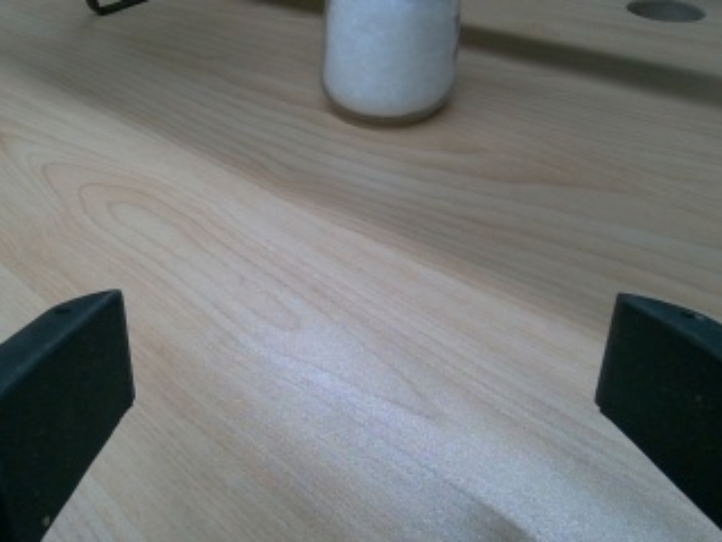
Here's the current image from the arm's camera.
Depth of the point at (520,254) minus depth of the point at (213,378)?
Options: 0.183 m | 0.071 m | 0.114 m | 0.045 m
0.045 m
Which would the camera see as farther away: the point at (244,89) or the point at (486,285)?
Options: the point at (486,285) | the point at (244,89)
the point at (244,89)
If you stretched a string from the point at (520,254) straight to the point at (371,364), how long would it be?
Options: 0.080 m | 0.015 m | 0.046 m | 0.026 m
0.080 m
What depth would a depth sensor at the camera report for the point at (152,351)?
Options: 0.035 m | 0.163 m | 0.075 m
0.163 m
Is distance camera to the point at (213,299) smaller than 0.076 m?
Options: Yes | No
No
